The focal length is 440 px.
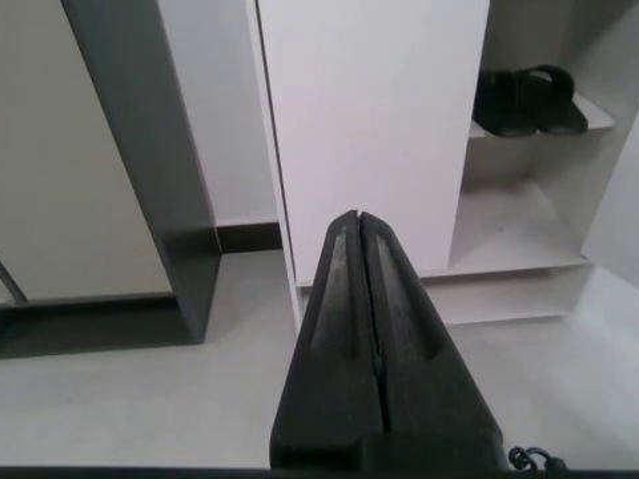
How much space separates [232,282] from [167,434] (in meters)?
0.305

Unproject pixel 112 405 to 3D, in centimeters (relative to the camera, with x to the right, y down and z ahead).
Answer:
(-32.8, 26.3, 68.4)

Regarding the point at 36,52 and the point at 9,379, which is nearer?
the point at 36,52

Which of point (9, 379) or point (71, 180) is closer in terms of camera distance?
point (71, 180)

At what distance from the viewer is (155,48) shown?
65.2cm

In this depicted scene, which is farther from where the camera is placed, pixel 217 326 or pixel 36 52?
pixel 217 326

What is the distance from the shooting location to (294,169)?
0.557 meters

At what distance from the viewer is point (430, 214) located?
1.997ft

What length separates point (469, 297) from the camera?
0.767 metres

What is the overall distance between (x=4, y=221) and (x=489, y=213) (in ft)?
2.444

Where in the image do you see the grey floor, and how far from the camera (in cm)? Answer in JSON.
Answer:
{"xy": [99, 399], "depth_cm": 69.3}

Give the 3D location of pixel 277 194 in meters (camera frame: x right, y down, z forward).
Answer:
(-0.055, -0.059, 0.576)

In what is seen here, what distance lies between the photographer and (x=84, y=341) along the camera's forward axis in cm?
75.8

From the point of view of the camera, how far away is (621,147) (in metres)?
0.581

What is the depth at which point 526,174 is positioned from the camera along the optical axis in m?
0.826

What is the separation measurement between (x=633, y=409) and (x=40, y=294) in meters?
0.911

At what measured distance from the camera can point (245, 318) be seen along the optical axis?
2.610 feet

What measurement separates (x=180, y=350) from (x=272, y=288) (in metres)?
0.202
